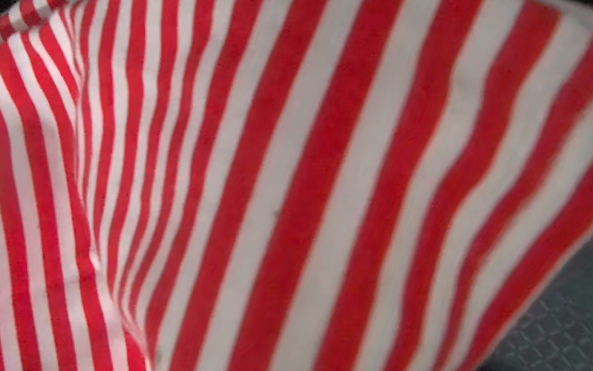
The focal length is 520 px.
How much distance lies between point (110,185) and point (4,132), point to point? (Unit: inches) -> I'd say 1.7 in.
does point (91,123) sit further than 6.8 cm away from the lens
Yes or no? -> yes
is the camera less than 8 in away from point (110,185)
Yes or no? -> yes
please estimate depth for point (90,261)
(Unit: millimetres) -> 127 mm.
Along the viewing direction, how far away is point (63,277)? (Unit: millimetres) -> Approximately 127 mm.
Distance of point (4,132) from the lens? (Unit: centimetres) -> Roughly 12.9 cm.
